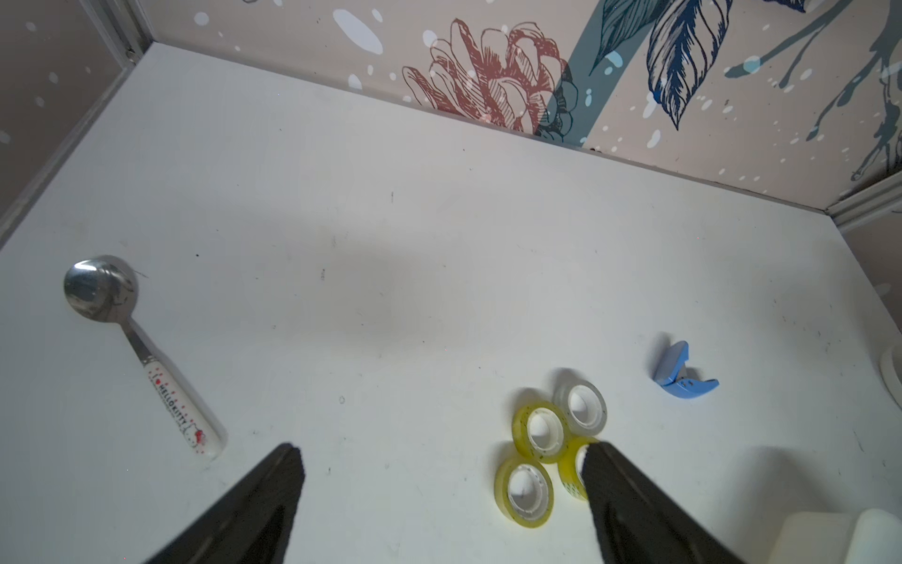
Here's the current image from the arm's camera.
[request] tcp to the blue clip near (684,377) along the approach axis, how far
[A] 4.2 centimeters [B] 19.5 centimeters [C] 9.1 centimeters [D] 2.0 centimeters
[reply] [B]
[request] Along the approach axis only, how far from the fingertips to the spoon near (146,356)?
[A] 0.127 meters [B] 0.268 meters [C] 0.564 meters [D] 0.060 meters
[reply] [A]
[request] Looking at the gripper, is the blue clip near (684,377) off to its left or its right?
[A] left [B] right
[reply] [B]
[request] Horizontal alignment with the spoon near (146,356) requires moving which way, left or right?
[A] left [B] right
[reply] [A]
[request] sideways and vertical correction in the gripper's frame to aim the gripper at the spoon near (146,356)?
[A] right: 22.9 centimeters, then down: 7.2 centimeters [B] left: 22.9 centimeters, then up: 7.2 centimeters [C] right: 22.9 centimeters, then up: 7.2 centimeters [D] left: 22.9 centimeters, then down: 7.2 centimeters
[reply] [D]
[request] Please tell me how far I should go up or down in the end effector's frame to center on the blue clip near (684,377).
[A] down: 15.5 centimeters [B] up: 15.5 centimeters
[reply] [A]
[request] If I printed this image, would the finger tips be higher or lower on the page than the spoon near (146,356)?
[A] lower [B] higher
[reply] [A]
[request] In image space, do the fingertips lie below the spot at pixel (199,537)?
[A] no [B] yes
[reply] [A]
